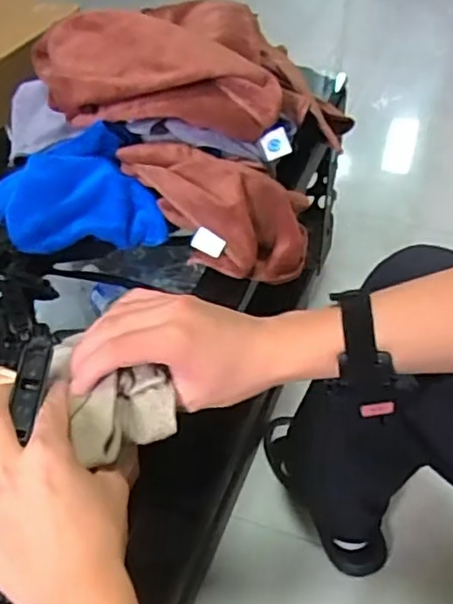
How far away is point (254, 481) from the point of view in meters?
1.006

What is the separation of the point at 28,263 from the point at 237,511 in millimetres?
512

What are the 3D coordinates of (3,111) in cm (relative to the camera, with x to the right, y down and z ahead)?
(-32.8, -27.9, 96.0)

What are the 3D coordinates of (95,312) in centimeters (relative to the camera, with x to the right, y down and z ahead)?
(-21.4, 1.9, 104.1)

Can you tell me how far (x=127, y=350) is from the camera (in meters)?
0.406

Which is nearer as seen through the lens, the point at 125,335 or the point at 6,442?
the point at 6,442

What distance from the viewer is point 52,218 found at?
27.77 inches

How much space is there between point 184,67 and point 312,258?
565mm

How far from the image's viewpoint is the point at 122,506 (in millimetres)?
378

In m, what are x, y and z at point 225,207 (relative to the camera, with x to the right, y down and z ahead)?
(-0.001, -0.100, 0.679)

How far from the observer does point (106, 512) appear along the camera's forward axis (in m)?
0.362

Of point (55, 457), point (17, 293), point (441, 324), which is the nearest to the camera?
point (55, 457)

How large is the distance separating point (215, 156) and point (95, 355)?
383mm

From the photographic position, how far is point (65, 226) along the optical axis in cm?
70.5

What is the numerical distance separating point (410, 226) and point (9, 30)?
979 millimetres

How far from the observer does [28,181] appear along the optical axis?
0.721 meters

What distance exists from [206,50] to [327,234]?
58.1 cm

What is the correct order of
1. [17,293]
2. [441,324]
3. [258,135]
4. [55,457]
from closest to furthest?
[55,457] < [441,324] < [17,293] < [258,135]

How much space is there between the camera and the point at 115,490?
385 millimetres

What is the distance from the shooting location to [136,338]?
1.332 feet

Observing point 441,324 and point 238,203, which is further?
point 238,203

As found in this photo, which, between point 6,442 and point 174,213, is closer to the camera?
point 6,442

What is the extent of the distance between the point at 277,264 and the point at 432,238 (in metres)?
0.965
